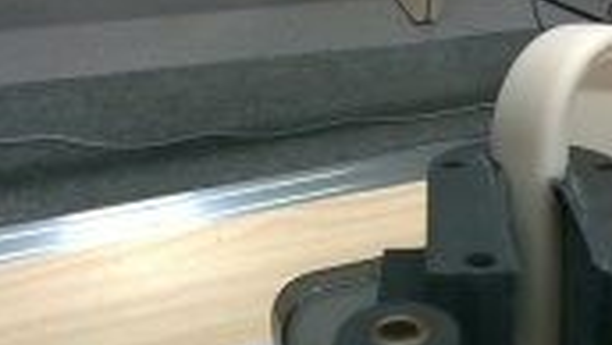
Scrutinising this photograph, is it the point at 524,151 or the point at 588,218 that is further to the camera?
the point at 524,151

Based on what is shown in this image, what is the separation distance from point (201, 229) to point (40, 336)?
9.1cm

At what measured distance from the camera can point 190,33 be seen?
1.765m

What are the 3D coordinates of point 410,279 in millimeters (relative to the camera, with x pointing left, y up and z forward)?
(-12, -12, 89)

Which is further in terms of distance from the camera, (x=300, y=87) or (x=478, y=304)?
(x=300, y=87)

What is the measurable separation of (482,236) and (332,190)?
1.322 meters

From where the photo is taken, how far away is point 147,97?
1.596 m

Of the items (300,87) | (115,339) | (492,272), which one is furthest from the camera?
(300,87)

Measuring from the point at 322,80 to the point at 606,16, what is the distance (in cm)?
78.0

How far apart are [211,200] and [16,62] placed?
0.578 meters

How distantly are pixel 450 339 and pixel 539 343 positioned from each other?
34 millimetres

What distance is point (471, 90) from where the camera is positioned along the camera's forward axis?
1.627 meters

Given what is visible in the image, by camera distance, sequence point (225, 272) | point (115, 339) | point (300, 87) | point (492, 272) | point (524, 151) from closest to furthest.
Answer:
point (492, 272) → point (524, 151) → point (115, 339) → point (225, 272) → point (300, 87)

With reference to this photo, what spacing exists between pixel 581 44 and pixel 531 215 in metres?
0.029

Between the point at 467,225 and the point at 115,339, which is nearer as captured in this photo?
the point at 467,225

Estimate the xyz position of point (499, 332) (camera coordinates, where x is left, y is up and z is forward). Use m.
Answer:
(-0.020, -0.017, 0.079)

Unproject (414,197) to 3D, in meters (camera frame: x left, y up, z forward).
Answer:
(-0.064, -0.014, 0.443)

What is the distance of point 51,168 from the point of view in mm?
1445

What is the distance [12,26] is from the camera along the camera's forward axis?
5.827ft

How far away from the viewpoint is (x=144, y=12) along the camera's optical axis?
5.997 ft

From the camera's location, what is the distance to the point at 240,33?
176.9 centimetres

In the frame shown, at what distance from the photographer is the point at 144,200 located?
4.546 feet

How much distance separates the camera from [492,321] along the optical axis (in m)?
0.079
